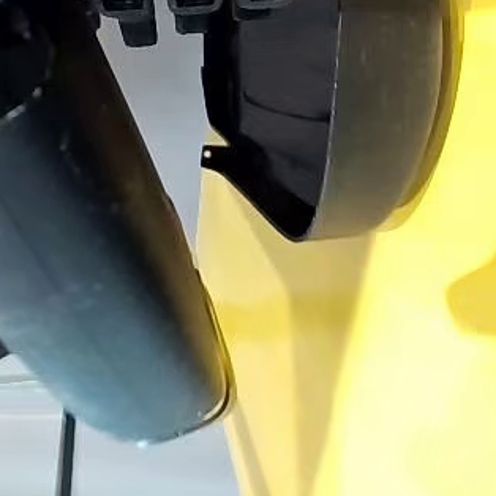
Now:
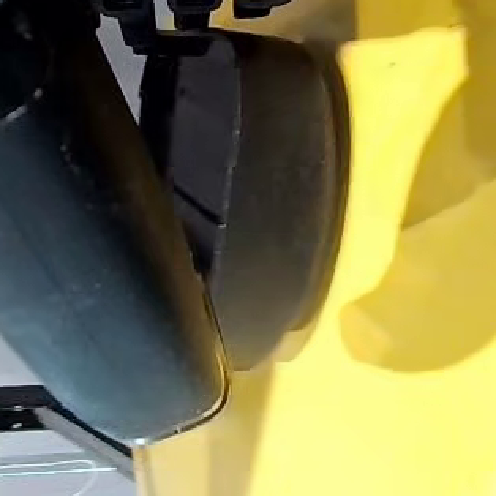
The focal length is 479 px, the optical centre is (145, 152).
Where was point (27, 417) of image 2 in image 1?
hidden
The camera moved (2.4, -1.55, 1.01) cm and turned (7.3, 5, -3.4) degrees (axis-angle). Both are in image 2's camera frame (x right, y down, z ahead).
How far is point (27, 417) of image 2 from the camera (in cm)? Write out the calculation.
Match in image 1: hidden, so can't triangulate
Depth by eye ≈ 63.6 cm
